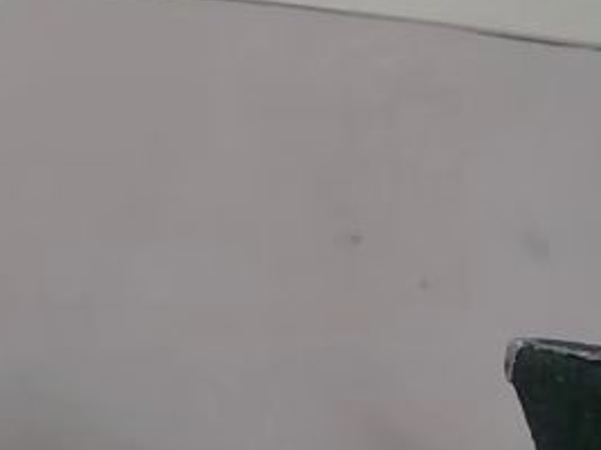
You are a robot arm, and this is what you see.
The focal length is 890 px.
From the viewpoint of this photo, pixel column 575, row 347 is 96 millimetres away.
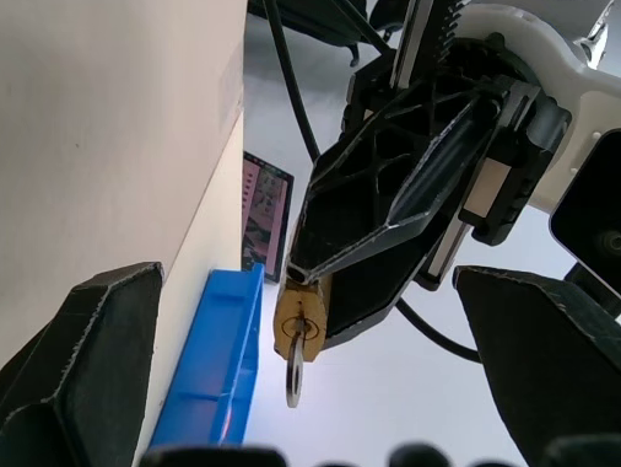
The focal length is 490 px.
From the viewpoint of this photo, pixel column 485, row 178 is 138 millimetres away.
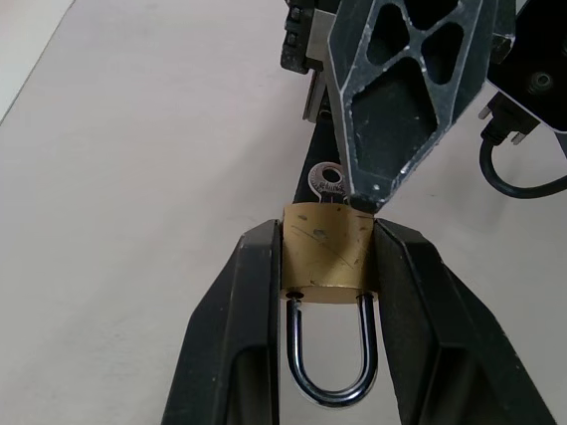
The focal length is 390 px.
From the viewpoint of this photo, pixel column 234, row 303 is 66 millimetres away.
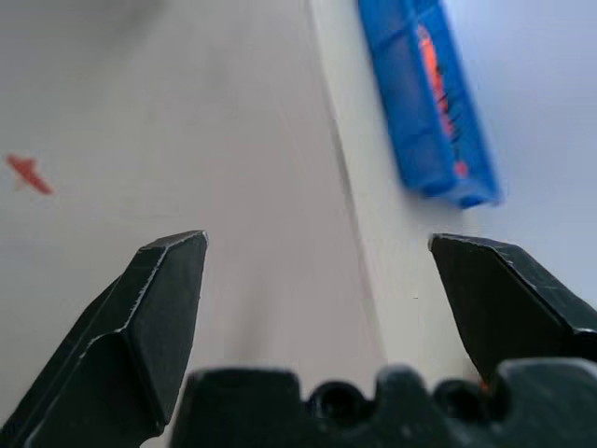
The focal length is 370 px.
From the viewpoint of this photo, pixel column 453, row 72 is 554 millimetres away.
